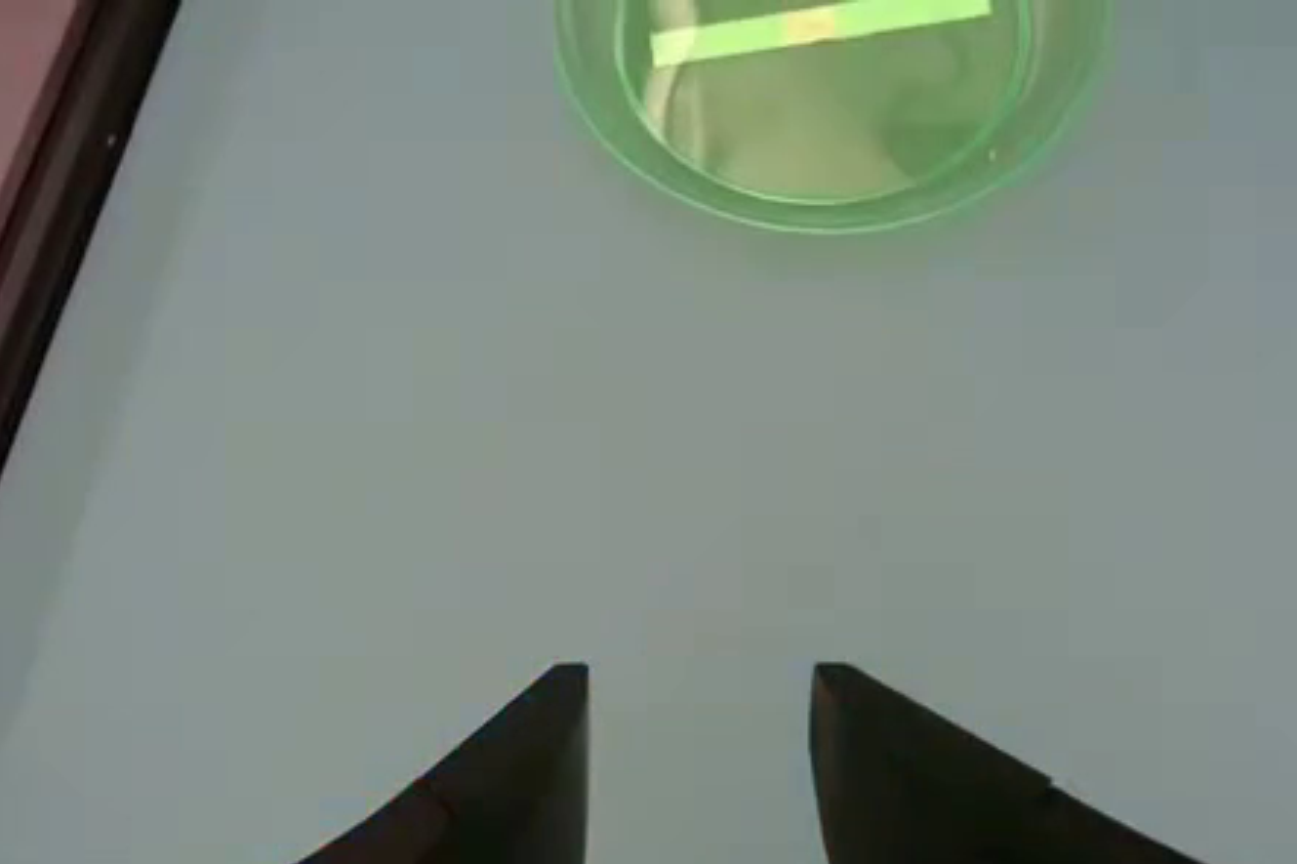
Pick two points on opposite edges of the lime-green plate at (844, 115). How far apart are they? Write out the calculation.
Real size ≈ 13.5 cm
Edges: (584, 115), (1067, 115)
Size in the image = 1067 - 584 = 483 px
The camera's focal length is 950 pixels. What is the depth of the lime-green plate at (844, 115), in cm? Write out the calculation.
Distance from the camera = focal length * real size / size in the image = 950 * 13.5 / 483 = 26.6 cm
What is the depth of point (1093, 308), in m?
0.248
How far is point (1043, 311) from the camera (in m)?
0.249
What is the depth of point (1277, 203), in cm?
25.0
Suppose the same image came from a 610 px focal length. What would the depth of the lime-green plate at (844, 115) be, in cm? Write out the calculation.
Distance from the camera = focal length * real size / size in the image = 610 * 13.5 / 483 = 17.0 cm
